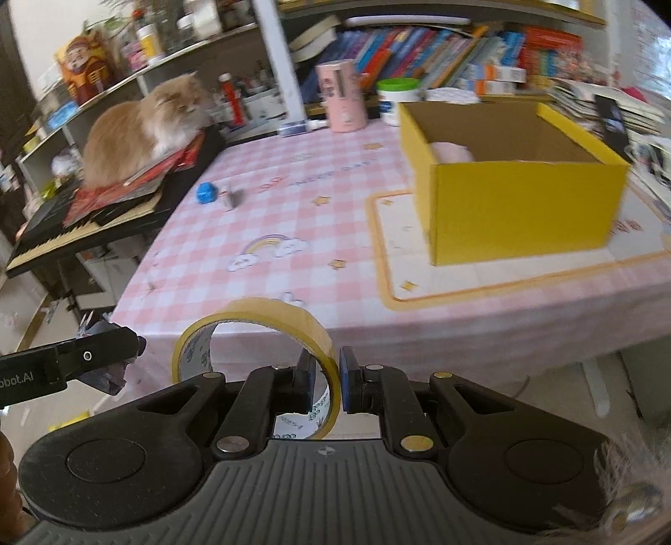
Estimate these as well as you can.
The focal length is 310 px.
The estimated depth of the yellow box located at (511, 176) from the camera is 22 centimeters.
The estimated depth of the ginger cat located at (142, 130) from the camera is 58 centimeters.
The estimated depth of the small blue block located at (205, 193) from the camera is 51 centimeters.
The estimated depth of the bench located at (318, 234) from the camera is 38 centimeters.
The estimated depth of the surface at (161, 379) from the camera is 39 centimeters.
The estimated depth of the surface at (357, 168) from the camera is 49 centimeters.
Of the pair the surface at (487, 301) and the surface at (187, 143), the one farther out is the surface at (187, 143).
